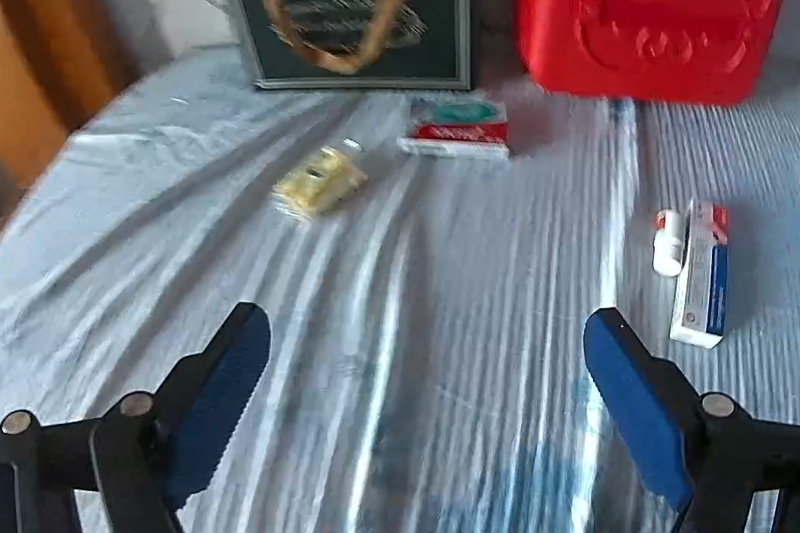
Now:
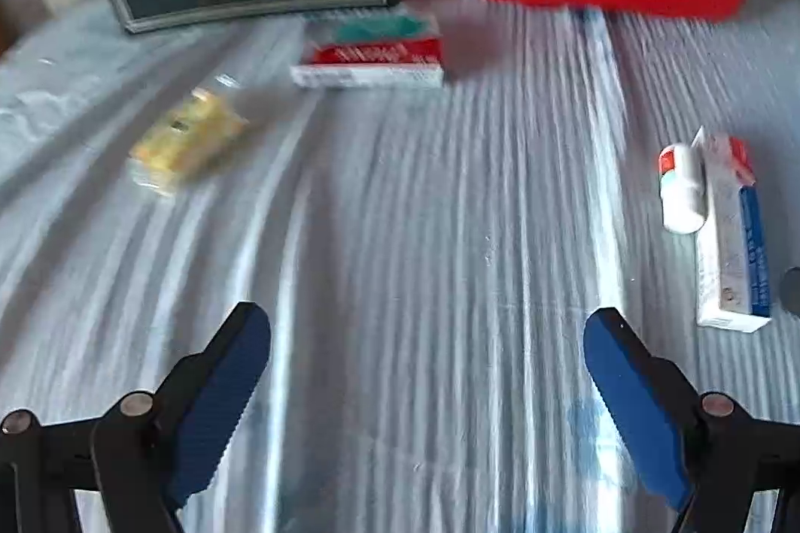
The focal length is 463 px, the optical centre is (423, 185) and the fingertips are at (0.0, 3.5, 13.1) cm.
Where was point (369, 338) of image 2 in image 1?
[447, 327]
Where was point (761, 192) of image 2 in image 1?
[733, 248]
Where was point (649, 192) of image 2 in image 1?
[646, 244]
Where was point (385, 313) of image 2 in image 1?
[458, 312]
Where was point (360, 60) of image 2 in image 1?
[450, 137]
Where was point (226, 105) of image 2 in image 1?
[350, 161]
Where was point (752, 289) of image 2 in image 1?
[710, 315]
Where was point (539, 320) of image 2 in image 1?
[557, 324]
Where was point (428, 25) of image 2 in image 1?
[499, 112]
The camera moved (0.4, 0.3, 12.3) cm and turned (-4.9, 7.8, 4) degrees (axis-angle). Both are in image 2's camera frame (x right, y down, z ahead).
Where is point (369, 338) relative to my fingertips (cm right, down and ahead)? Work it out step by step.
Same point in image 1: (447, 327)
Lens distortion: small
Corrected for the turn = (447, 327) rotated by (4.9, -7.8, -4) degrees = (392, 285)
Shift in y = 285 - 338 = -53 px
Pixels from centre = 285 - 185 = 100 px
Depth = (focal length * move down - pixels from centre * move ahead) / shift = (463 * 0.3 - 100 * 12.3) / (-53) = (138.9 - 1230) / (-53) = -1091.1 / (-53) = 20.6 cm
Right of the camera ~ -2.5 cm
Down from the camera ~ 7.1 cm
From the fingertips = (right, down, depth) - fingertips = (-2.5, 7.1, 20.6) - (0.0, 3.5, 13.1) = (-2.5, 3.6, 7.5) cm
Would the fingertips close on that exact spot? no
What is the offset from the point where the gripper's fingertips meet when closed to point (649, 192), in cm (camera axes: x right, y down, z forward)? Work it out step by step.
Same point in image 1: (646, 244)
Lens distortion: too large to triangulate
Depth ~ 25.1 cm
Right of the camera ~ 13.4 cm
Down from the camera ~ 0.4 cm
From the fingertips = (right, down, depth) - fingertips = (13.4, 0.4, 25.1) - (0.0, 3.5, 13.1) = (13.4, -3.1, 12.0) cm
Would the fingertips close on that exact spot? no
